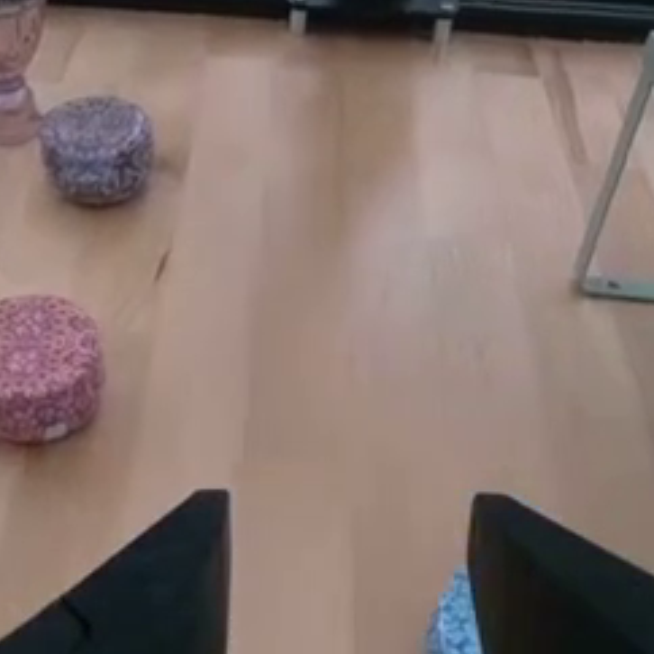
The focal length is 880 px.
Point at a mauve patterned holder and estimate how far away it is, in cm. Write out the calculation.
Position in the image: (25, 355)
Endpoints: (17, 299), (40, 440)
Span in pixels = √((40 - 17)² + (440 - 299)²) = 143 px
Real span ≈ 6.5 cm
Distance from the camera = focal length × real span / span in pixels = 880 × 6.5 / 143 = 40.0 cm
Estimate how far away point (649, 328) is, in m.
0.455
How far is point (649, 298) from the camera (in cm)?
46.7
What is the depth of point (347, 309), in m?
0.453
